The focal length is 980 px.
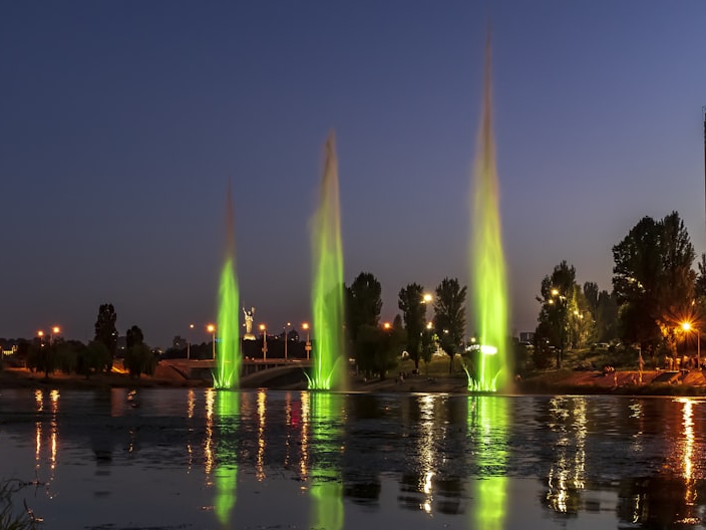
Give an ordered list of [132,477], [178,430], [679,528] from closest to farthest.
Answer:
[679,528] < [132,477] < [178,430]

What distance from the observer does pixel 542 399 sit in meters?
67.0

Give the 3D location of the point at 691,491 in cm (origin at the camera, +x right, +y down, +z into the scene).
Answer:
(541, 362, 1550)

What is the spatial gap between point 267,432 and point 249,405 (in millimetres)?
26131

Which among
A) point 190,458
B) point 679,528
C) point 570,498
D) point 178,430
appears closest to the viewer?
point 679,528

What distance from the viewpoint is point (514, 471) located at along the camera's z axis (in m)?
19.1

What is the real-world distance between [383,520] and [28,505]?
5.26m

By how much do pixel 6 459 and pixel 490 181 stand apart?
49.3 metres

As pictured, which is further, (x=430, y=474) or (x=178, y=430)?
(x=178, y=430)

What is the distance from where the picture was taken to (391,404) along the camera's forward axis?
58.5m

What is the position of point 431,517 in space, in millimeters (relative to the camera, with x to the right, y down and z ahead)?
(1048, 3359, 12953)

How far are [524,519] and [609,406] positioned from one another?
43269 mm

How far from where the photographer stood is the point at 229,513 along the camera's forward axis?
13.3 m

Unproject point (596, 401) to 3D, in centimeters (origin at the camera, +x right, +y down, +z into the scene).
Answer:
(1589, 888, 6354)

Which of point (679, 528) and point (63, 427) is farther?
point (63, 427)

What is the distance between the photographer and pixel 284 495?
50.0ft

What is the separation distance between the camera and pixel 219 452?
2351cm

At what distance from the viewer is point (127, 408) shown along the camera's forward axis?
168 ft

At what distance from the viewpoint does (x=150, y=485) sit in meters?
16.6

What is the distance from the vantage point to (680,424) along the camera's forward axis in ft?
115

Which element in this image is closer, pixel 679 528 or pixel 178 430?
pixel 679 528

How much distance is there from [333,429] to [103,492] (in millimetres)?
17704

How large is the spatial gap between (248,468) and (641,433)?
1535 cm
